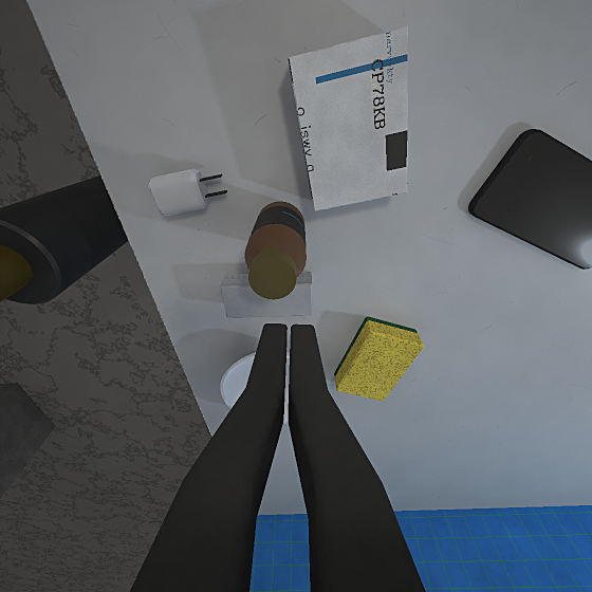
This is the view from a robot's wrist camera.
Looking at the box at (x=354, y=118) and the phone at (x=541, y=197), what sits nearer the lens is the box.
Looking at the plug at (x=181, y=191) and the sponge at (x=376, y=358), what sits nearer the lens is the plug.
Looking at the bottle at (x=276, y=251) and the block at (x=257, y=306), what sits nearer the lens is the bottle.
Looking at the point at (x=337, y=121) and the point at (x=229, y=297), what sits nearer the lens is the point at (x=337, y=121).
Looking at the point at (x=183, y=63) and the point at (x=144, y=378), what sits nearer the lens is the point at (x=183, y=63).
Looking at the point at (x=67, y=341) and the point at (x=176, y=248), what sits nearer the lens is the point at (x=176, y=248).
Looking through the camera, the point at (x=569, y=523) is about 541 millimetres away.
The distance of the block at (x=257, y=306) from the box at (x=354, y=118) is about 174 millimetres.
